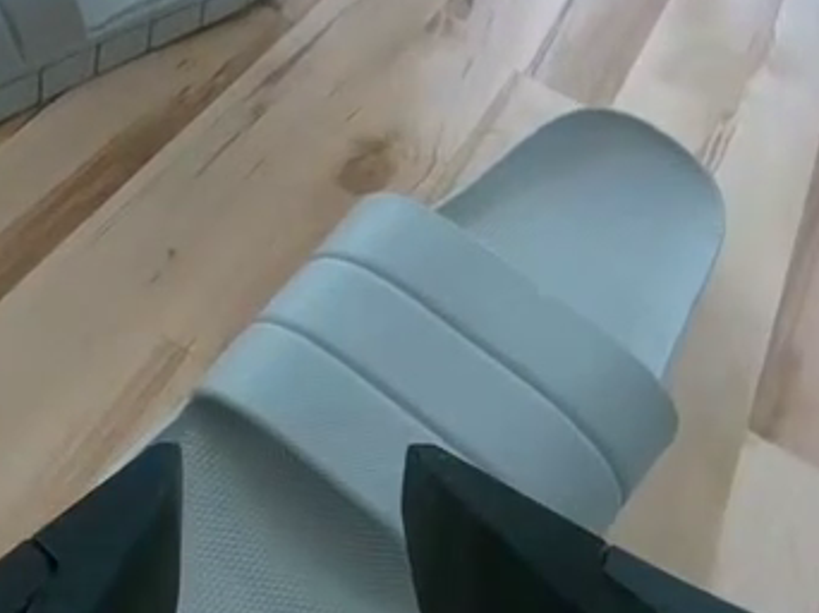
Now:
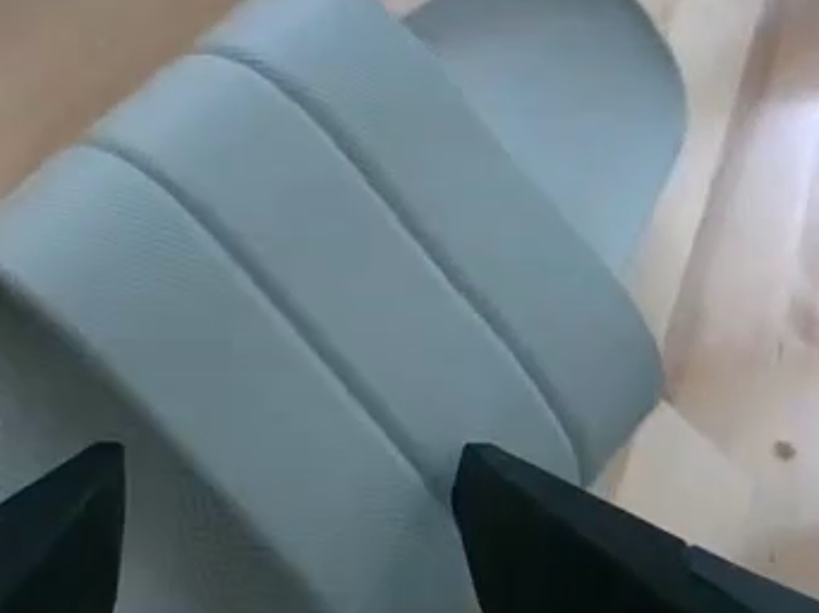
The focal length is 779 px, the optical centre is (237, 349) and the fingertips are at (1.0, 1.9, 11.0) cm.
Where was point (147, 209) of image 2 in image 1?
[299, 350]
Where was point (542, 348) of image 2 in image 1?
[581, 404]
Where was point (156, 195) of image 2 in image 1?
[307, 345]
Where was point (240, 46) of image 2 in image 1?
[342, 250]
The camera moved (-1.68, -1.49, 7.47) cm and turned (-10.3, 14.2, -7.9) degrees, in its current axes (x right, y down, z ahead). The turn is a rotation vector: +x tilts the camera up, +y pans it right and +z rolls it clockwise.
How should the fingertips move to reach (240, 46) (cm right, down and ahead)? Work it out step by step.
In image 1: (342, 250)
Lens distortion: small
With the camera's turn undone = (342, 250) rotated by (10.3, -14.2, 7.9) degrees = (171, 106)
Shift in x = 171 - 240 = -69 px
Pixels from centre = 171 - 237 = -66 px
Depth = (focal length · move right - pixels from centre · move ahead) / shift = (779 · (-1.68) - (-66) · 7.47) / (-69) = (-1308.72 - (-493.02)) / (-69) = -815.7 / (-69) = 11.8 cm
Right of the camera = (x - centre x) · depth / focal length = (240 - 237) · 11.8 / 779 = 0.0 cm
Down from the camera = (y - centre y) · depth / focal length = (46 - 349) · 11.8 / 779 = -4.6 cm
Offset = (right, down, depth) - fingertips = (0.0, -4.6, 11.8) - (1.0, 1.9, 11.0) = (-1.0, -6.5, 0.8) cm
Between the fingers? no
